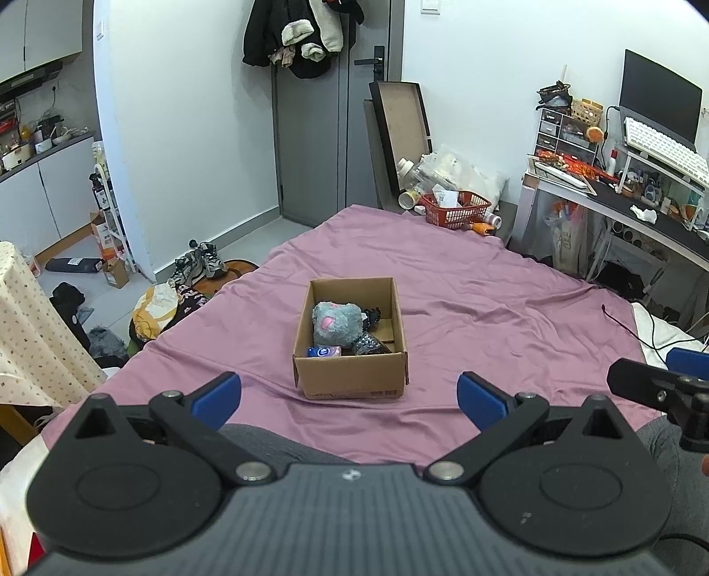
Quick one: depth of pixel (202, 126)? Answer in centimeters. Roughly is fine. 132 centimeters.
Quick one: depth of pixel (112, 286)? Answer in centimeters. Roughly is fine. 143 centimeters.
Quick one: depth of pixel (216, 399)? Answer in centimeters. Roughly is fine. 11 centimeters.
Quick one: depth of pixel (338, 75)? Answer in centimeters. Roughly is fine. 132 centimeters.
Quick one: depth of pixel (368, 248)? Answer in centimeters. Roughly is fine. 83 centimeters.
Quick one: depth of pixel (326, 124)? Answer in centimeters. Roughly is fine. 152 centimeters.
